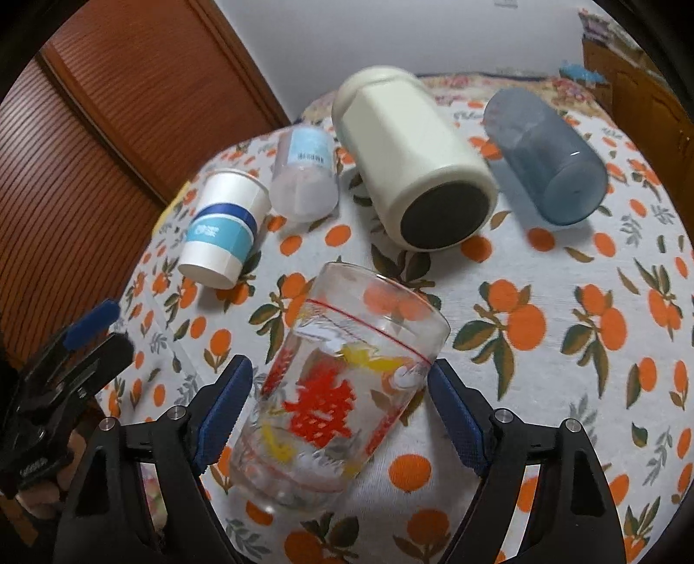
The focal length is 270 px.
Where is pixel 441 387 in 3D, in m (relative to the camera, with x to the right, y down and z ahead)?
(0.041, 0.040, 0.096)

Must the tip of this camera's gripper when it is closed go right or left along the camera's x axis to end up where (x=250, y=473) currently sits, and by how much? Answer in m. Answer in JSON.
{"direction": "left", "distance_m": 0.036}

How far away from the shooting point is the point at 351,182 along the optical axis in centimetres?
22.6

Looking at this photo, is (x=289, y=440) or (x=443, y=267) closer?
(x=289, y=440)

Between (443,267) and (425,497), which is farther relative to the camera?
(443,267)

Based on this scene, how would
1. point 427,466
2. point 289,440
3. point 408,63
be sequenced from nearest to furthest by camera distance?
point 289,440
point 427,466
point 408,63

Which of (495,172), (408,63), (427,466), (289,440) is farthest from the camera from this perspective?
(408,63)

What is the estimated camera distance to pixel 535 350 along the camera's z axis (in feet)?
0.36

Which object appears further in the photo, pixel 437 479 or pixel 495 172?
pixel 495 172

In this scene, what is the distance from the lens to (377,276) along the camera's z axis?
0.311 ft

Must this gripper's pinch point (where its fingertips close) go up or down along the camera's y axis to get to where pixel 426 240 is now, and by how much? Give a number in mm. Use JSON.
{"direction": "up", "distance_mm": 63}

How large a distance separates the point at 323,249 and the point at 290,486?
157 millimetres

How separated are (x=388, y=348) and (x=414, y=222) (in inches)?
2.84

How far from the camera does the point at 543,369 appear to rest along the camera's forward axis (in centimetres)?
10.3

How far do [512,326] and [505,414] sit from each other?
69 millimetres

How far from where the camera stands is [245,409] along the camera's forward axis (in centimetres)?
15.1

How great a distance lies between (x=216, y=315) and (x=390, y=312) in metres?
0.17

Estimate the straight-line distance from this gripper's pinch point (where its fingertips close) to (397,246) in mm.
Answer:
86

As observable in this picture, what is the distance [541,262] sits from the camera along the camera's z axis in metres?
0.13

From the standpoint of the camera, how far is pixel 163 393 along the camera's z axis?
184 millimetres

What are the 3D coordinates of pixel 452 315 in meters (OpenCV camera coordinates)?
(0.062, 0.015, 0.138)

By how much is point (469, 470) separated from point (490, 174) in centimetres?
14.7

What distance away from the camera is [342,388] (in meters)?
0.09

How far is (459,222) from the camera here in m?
0.14

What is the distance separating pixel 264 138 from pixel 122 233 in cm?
57.8

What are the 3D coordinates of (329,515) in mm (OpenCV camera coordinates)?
(-5, 121, 103)

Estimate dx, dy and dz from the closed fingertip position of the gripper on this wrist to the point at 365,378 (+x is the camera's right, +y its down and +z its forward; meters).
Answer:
(0.008, -0.005, -0.043)
